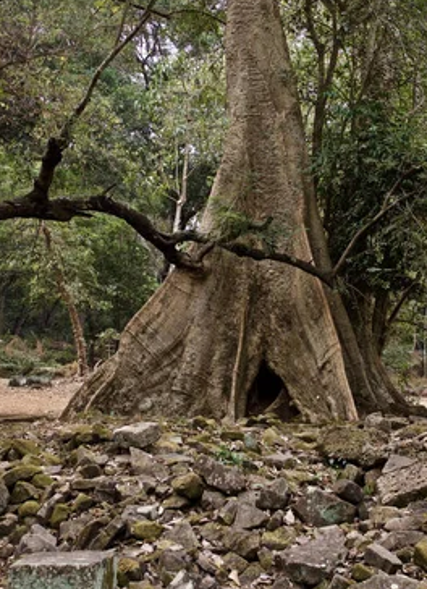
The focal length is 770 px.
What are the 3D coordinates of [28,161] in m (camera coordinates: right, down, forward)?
(-2.64, -1.91, 10.95)

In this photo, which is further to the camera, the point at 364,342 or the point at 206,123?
the point at 206,123

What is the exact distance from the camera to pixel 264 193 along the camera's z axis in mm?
6712

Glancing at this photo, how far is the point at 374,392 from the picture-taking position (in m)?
6.92

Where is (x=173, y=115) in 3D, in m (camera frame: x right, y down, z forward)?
(-0.91, -4.07, 17.24)

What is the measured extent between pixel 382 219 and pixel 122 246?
1273 centimetres

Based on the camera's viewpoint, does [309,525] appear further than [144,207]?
No

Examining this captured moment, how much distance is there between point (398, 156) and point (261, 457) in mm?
3011

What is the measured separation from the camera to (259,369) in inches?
249

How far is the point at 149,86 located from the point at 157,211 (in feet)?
16.1

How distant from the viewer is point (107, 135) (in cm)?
1415

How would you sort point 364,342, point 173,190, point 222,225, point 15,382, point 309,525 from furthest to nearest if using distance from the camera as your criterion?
point 173,190 → point 15,382 → point 364,342 → point 222,225 → point 309,525

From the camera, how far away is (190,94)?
16.5 meters

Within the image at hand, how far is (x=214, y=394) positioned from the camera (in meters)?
6.09

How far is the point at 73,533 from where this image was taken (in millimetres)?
3425

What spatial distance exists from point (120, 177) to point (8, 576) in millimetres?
13591

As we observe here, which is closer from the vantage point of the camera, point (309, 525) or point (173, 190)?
point (309, 525)

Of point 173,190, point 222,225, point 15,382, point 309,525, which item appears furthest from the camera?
point 173,190

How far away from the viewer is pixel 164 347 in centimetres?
627

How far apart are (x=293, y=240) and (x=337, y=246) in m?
0.92

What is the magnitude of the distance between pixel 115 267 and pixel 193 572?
54.2 feet

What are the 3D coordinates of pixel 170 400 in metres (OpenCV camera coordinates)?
(-0.33, 0.82, 6.11)

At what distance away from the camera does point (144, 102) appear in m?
18.4
